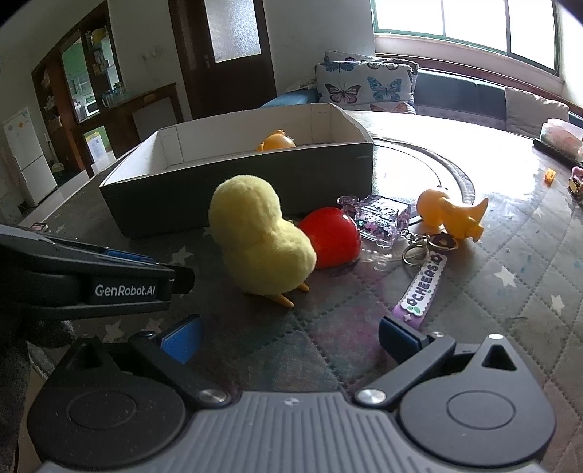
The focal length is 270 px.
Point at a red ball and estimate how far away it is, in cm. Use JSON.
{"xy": [333, 237], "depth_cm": 20.2}
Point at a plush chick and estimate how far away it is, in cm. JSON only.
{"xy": [261, 237], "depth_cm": 15.5}
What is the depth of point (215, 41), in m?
1.921
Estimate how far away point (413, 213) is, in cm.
25.6
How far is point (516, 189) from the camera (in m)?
0.270
